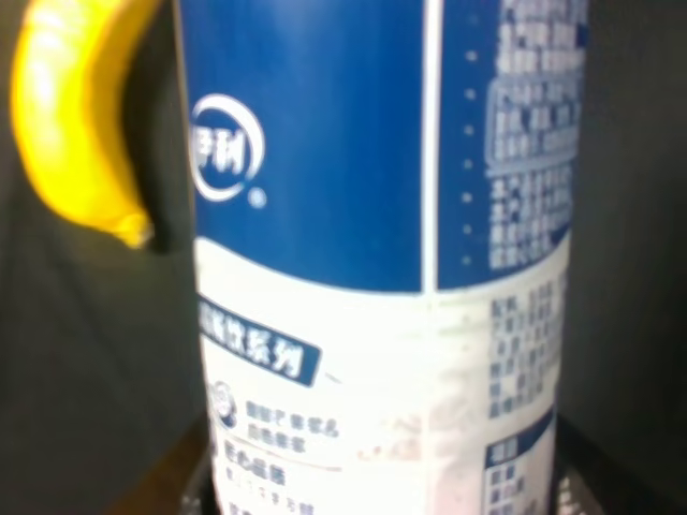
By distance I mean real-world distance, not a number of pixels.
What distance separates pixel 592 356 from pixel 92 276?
21.8cm

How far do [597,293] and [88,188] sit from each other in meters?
0.212

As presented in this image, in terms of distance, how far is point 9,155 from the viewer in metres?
0.308

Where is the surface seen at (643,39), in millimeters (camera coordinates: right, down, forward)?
(119, -88, 265)

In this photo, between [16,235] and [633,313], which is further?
[16,235]

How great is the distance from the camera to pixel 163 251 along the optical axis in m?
0.294

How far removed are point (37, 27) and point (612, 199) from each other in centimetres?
24.1

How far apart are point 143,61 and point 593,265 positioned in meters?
0.215

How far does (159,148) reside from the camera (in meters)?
0.297

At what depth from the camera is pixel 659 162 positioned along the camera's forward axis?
0.261 meters

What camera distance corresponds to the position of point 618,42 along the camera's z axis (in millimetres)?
266

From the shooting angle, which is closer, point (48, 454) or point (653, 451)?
point (653, 451)

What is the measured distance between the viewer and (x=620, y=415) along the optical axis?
259 mm

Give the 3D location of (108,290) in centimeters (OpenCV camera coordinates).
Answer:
(-10.7, 1.4, 29.7)

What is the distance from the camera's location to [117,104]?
296 millimetres

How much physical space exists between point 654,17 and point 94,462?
0.303 m

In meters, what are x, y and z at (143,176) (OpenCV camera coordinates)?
(-0.092, -0.037, 0.297)

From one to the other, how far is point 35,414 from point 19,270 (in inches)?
2.61

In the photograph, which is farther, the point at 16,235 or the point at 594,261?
the point at 16,235

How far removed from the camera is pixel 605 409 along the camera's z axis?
260 millimetres

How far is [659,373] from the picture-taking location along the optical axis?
0.257 m
